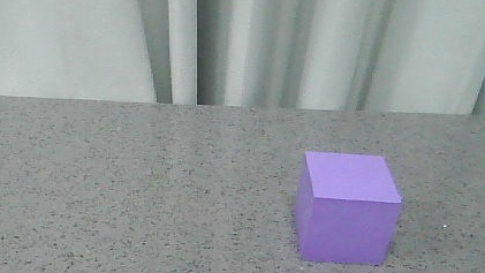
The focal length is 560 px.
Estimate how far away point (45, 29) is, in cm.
56.8
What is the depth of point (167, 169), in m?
0.510
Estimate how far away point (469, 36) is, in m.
0.576
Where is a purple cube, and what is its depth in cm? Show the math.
Pixel: (348, 201)
Edge pixels: (345, 261), (352, 154)
Apparent span = sqrt((352 - 345)**2 + (261 - 154)**2) = 107 px
Physical span ~ 8.1 cm
Distance from the camera = focal length * physical span / apparent span = 560 * 8.1 / 107 = 42.4 cm
